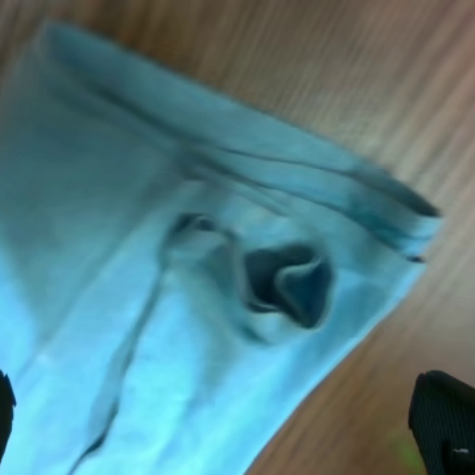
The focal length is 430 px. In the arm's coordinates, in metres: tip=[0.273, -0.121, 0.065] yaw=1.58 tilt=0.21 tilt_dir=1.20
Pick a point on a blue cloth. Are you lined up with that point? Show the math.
Blue cloth: pixel (176, 248)
Going straight down, the gripper lands at: (175, 243)
Offset right in the image ≈ 0.000 m
Offset up in the image ≈ -0.002 m
Image right, in the arm's axes = (cos(yaw), sin(yaw)) = (cos(1.58), sin(1.58)) = (-0.009, 1.000)
Image up, in the arm's axes = (-sin(yaw), cos(yaw)) = (-1.000, -0.009)
Move = offset right × image right + offset up × image up = 0.000 × (-0.009, 1.000) + (-0.002) × (-1.000, -0.009) = (0.002, 0.000) m
Goal = tip + move = (0.273, -0.121) + (0.002, 0.000) = (0.275, -0.121) m
Length of the move = √(0.002² + 0.000²) = 0.002 m
Lined up (within 0.02 m)? 0.002 < 0.02, so yes
